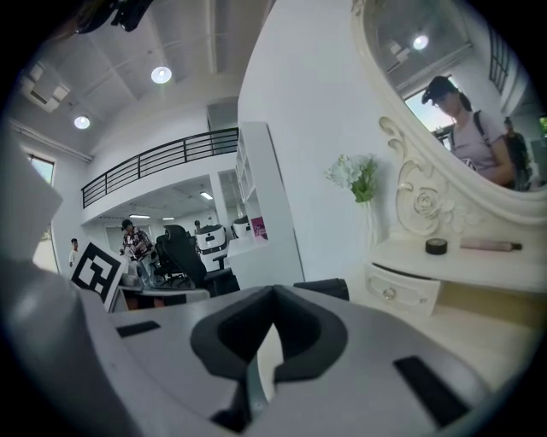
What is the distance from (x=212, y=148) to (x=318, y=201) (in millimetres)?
3428

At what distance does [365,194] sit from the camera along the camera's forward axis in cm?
31.7

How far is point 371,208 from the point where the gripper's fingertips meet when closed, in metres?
0.372

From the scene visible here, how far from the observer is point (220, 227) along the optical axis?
7.661 feet

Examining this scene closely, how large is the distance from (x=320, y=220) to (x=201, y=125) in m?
4.315

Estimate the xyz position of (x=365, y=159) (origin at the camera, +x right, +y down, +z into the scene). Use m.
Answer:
(0.233, -0.157, 0.274)

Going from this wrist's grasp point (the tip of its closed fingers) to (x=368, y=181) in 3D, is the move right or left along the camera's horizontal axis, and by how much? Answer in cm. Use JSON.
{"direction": "right", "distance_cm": 26.9}

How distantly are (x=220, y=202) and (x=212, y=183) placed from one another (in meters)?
0.518

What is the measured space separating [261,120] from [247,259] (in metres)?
1.448

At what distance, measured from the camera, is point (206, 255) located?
2.156 m

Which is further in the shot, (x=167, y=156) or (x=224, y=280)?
(x=167, y=156)

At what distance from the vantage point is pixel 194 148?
2.819 metres

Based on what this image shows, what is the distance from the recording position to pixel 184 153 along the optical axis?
2.756 meters

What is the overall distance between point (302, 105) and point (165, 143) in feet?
13.161

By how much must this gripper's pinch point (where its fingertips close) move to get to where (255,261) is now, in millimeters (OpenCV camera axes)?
(-152, 285, 918)

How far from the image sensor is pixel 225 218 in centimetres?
286.5

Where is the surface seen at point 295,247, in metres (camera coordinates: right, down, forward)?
(0.185, 0.248, 1.137)

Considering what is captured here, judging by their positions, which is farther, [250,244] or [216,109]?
[216,109]

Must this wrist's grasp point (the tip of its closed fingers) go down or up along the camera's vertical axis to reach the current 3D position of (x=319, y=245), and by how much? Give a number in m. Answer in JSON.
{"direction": "down", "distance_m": 0.104}

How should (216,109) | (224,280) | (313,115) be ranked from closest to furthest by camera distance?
(313,115), (224,280), (216,109)

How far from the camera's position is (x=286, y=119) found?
73.3 centimetres

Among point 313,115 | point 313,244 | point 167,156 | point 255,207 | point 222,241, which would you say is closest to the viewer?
point 313,115

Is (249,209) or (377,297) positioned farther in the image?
(249,209)

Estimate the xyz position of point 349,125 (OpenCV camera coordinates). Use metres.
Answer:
(0.258, -0.331, 0.351)

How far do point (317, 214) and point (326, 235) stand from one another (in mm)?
131

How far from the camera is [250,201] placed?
1.692 metres

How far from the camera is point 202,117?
296.3 cm
